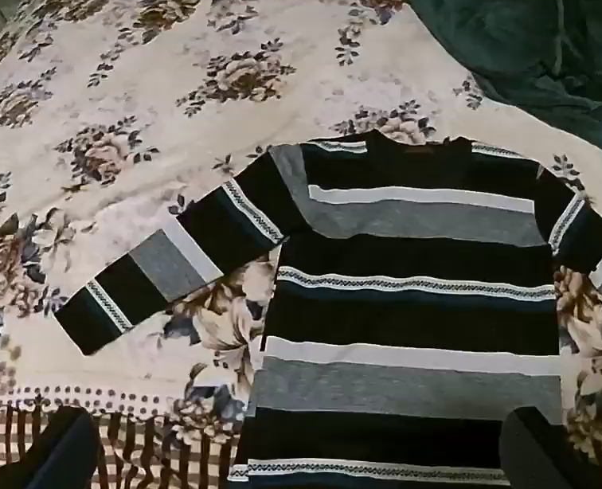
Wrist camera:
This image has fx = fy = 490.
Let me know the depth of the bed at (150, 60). 0.990 meters
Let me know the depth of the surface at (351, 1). 1.040 meters
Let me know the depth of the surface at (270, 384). 0.636 meters
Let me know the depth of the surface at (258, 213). 0.762 meters
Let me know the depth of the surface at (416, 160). 0.804 meters
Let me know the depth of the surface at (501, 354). 0.632 meters
